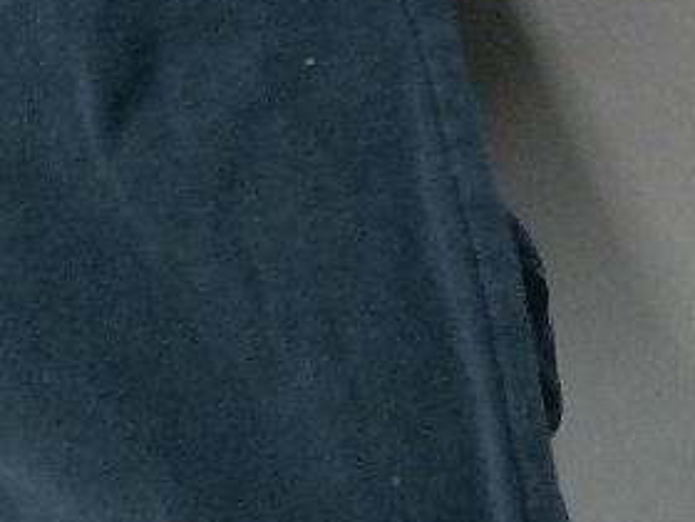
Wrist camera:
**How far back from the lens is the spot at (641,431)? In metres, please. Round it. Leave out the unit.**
0.28

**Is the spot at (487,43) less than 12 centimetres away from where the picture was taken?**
no

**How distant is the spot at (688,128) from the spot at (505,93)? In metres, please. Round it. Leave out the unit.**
0.04

